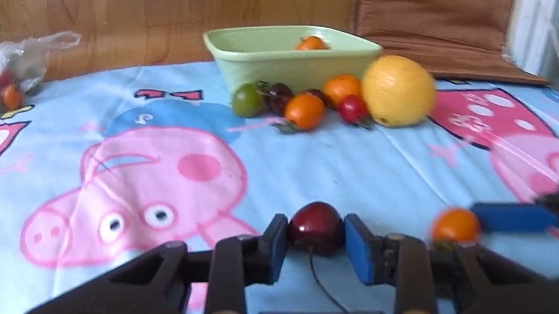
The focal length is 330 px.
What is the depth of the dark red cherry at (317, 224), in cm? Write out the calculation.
True size ≈ 2.5 cm
Opposite edges: (311, 253), (323, 202)
Size in pixels = √((323 - 311)² + (253 - 202)²) = 52 px
Distance = focal length · true size / size in pixels = 330 · 2.5 / 52 = 15.9 cm
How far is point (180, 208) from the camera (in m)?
0.18
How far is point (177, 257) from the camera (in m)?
0.08
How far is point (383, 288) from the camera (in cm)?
14.5
